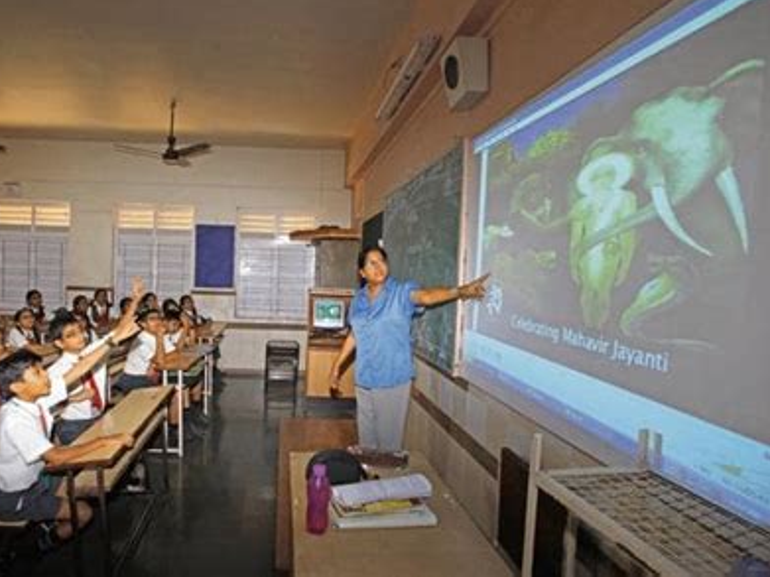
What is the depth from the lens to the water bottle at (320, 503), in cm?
164.4
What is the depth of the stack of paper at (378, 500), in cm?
169.6
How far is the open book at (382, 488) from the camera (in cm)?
174.9
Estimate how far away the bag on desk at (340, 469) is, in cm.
191.8
